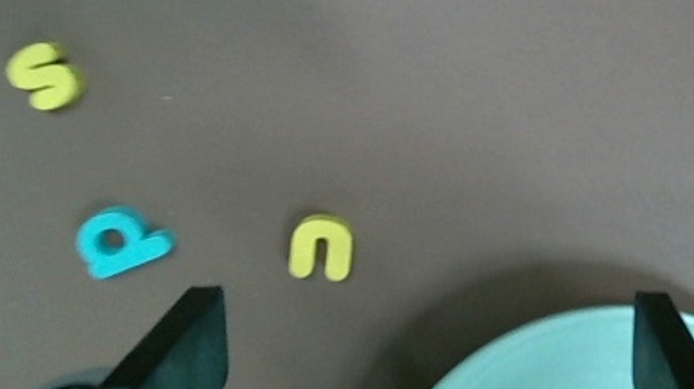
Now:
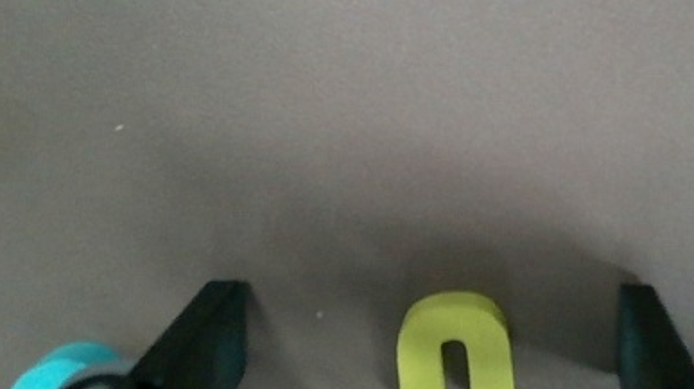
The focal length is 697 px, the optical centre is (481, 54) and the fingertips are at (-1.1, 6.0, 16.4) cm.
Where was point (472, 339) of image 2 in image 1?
[332, 239]
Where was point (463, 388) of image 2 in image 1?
[322, 263]
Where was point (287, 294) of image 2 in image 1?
[238, 204]
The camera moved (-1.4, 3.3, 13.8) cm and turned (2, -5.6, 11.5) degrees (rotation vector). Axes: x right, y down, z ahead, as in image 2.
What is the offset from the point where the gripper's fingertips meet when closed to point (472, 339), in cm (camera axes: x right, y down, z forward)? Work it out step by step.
Same point in image 1: (332, 239)
Lens distortion: small
With the camera's turn undone = (332, 239) rotated by (-2, 5.6, -11.5) degrees = (442, 282)
Shift in y = 282 - 339 = -57 px
Pixels from centre = 282 - 54 = 228 px
Depth = (focal length · move down - pixels from centre · move ahead) / shift = (697 · 3.3 - 228 · 13.8) / (-57) = (2300.1 - 3146.4) / (-57) = -846.3 / (-57) = 14.8 cm
Right of the camera = (x - centre x) · depth / focal length = (472 - 481) · 14.8 / 697 = -0.2 cm
Down from the camera = (y - centre y) · depth / focal length = (339 - 54) · 14.8 / 697 = 6.1 cm
From the fingertips = (right, down, depth) - fingertips = (-0.2, 6.1, 14.8) - (-1.1, 6.0, 16.4) = (0.9, 0.1, -1.6) cm
Would closing now pinch that exact spot? yes
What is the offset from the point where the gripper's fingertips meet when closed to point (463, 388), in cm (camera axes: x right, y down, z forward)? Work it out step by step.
Same point in image 1: (322, 263)
Lens distortion: small
With the camera's turn undone = (322, 263) rotated by (-2, 5.6, -11.5) degrees = (437, 307)
Shift in y = 307 - 388 = -81 px
Pixels from centre = 307 - 54 = 253 px
Depth = (focal length · move down - pixels from centre · move ahead) / shift = (697 · 3.3 - 253 · 13.8) / (-81) = (2300.1 - 3491.4) / (-81) = -1191.3 / (-81) = 14.7 cm
Right of the camera = (x - centre x) · depth / focal length = (463 - 481) · 14.7 / 697 = -0.4 cm
Down from the camera = (y - centre y) · depth / focal length = (388 - 54) · 14.7 / 697 = 7.0 cm
From the fingertips = (right, down, depth) - fingertips = (-0.4, 7.0, 14.7) - (-1.1, 6.0, 16.4) = (0.7, 1.0, -1.7) cm
Would closing now pinch that exact spot? yes
